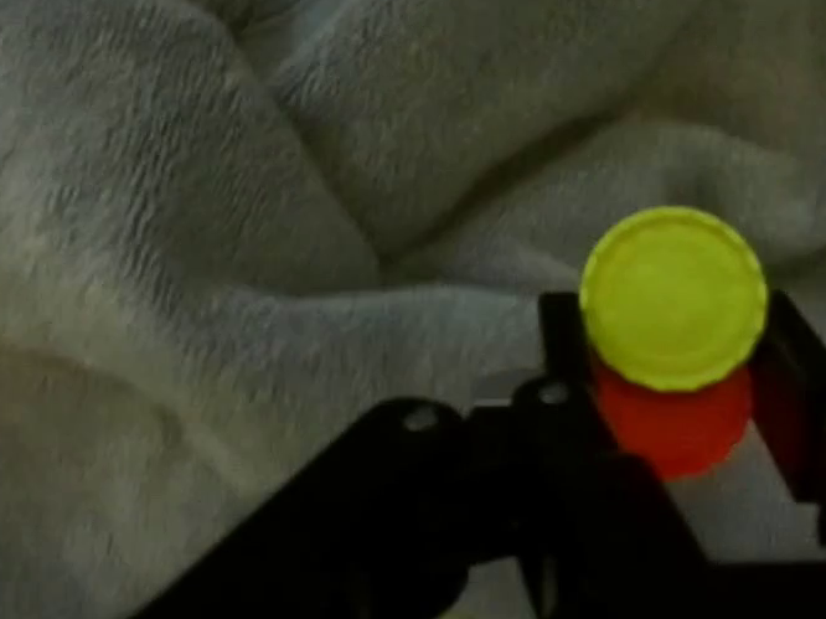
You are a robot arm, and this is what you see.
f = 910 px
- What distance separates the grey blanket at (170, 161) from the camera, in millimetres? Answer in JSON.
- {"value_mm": 214}
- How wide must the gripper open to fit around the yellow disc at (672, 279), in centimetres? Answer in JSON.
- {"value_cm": 3}
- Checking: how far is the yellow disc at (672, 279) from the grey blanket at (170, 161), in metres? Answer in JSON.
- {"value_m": 0.12}
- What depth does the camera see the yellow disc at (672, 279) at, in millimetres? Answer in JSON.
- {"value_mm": 162}
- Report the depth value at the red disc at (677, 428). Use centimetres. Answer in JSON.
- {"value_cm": 16}
